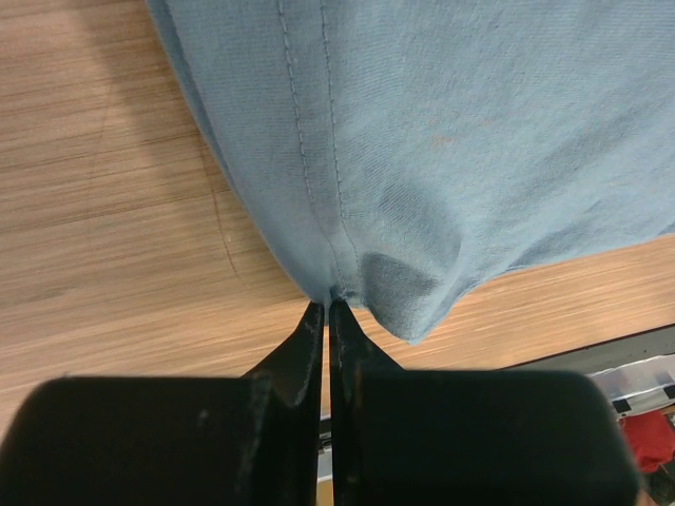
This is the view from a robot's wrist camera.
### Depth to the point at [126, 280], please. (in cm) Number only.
12

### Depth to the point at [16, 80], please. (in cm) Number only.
7

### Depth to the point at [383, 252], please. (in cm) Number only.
13

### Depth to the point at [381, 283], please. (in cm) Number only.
14

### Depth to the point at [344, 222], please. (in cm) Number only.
11

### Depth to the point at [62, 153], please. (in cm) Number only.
8

